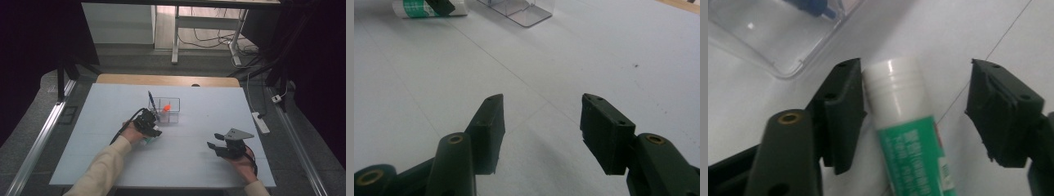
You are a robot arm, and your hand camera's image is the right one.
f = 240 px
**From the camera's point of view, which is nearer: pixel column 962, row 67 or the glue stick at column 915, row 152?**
the glue stick at column 915, row 152

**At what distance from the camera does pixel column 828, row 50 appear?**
around 121 millimeters

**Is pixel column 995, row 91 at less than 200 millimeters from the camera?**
yes

